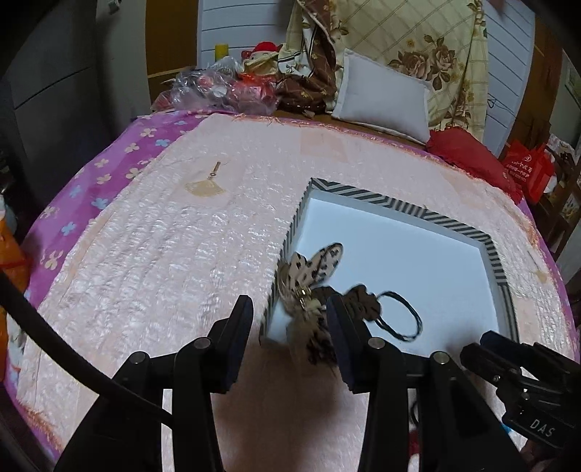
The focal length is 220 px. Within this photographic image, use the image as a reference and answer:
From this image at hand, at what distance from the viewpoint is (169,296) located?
0.682 feet

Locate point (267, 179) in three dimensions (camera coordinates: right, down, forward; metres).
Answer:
(-0.038, -0.105, 0.354)

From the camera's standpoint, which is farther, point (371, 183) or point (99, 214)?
point (371, 183)

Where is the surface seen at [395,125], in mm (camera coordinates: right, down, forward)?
(392, -444, 683)

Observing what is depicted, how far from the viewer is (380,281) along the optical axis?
0.792ft

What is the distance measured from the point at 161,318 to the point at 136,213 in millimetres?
182

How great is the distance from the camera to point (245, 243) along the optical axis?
0.868 feet

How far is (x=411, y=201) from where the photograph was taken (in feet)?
1.187

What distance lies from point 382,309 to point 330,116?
0.753 m

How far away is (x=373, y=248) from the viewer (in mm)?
272

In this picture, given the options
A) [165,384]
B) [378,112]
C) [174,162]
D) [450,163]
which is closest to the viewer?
[165,384]

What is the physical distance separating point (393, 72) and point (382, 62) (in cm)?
6.5

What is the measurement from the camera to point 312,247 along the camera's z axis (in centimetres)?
26.5

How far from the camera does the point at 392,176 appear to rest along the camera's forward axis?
1.338 feet

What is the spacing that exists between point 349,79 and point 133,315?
3.191 ft

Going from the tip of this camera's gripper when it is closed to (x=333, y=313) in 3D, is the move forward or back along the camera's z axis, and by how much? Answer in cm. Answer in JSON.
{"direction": "back", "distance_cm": 2.8}

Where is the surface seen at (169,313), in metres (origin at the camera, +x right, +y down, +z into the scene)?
(-0.123, 0.071, 0.196)

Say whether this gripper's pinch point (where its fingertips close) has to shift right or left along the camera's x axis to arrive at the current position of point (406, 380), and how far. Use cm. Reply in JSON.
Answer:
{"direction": "right", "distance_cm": 3.7}

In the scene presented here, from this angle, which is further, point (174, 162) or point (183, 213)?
point (174, 162)

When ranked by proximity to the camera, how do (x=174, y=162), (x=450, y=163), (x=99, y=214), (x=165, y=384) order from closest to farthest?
1. (x=165, y=384)
2. (x=99, y=214)
3. (x=174, y=162)
4. (x=450, y=163)

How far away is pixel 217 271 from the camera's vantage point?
9.30 inches

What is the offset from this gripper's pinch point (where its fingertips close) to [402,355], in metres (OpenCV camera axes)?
(0.040, 0.006, -0.065)

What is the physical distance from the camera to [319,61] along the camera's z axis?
0.630 m

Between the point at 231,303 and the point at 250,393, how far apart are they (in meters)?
0.090

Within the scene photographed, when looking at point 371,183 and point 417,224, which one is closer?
point 417,224

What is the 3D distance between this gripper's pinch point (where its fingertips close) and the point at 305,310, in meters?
0.035

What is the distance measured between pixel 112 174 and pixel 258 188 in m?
0.338
